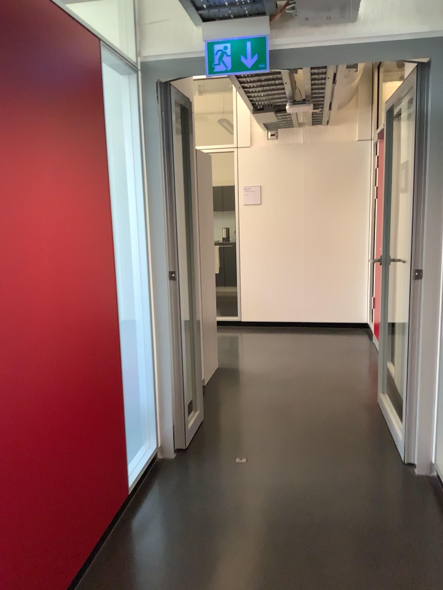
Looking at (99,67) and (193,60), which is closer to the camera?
(99,67)

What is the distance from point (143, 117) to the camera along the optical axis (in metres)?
2.60

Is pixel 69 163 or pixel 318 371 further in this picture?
pixel 318 371

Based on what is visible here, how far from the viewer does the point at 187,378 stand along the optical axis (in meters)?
3.15

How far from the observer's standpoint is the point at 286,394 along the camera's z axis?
3797 mm

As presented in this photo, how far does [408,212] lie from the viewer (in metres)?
2.51

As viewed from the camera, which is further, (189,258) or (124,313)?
(189,258)

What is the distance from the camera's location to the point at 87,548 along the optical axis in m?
1.97

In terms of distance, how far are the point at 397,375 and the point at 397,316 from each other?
344 millimetres

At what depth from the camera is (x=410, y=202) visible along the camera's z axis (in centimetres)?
249

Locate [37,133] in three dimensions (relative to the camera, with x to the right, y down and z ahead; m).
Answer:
(-0.60, -0.52, 1.60)

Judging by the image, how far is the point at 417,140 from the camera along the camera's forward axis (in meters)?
2.42

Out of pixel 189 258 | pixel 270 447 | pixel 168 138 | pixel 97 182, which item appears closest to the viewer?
pixel 97 182

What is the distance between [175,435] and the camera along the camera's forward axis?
293 cm

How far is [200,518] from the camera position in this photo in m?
2.28

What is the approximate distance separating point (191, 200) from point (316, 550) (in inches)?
85.6

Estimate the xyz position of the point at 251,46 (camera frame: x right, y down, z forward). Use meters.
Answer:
(0.14, -1.20, 2.38)

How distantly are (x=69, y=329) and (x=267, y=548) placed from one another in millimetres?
1237

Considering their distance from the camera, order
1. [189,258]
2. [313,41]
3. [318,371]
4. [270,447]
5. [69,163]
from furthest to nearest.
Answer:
[318,371]
[189,258]
[270,447]
[313,41]
[69,163]

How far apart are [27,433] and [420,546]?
5.45 feet

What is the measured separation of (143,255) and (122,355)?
23.0 inches

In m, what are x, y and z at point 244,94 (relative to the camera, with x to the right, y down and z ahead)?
(0.17, -1.54, 3.82)

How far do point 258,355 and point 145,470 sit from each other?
2367 mm
